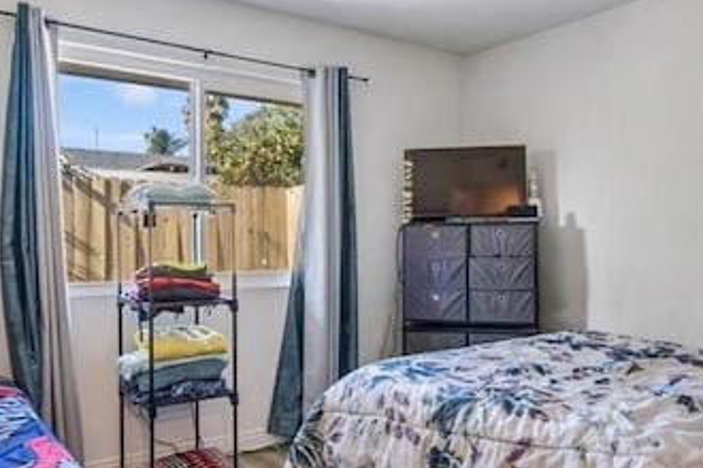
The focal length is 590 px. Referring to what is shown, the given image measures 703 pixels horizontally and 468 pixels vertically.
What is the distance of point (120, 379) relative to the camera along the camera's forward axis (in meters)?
2.92

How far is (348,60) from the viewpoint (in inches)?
152

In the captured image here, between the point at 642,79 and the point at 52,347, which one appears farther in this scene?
the point at 642,79

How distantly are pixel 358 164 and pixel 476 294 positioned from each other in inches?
44.9

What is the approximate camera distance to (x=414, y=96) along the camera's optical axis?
420 cm

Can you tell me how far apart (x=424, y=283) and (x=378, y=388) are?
170 cm

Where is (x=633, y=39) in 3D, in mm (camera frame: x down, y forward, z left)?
(-1100, 3359, -1597)

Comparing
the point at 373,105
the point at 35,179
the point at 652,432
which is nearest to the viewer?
the point at 652,432

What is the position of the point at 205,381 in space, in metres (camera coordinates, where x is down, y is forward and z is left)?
(0.72, 2.89, 0.71)

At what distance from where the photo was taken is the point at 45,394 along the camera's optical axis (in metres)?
2.64

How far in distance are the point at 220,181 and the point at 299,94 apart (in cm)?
74

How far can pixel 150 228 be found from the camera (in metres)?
2.64

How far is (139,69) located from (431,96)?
6.69ft

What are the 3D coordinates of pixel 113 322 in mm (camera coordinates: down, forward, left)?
(454, 3048, 1215)

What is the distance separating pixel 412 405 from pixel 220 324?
1.78 metres

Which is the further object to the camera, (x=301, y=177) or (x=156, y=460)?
(x=301, y=177)

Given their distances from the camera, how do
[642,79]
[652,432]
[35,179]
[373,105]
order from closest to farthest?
[652,432] → [35,179] → [642,79] → [373,105]

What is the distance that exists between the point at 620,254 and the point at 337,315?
1688mm

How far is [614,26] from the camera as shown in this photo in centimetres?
345

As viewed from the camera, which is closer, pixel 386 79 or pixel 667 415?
pixel 667 415

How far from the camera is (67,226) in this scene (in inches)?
117

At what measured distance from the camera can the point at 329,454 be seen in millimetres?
2041

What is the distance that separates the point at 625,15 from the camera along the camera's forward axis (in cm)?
340
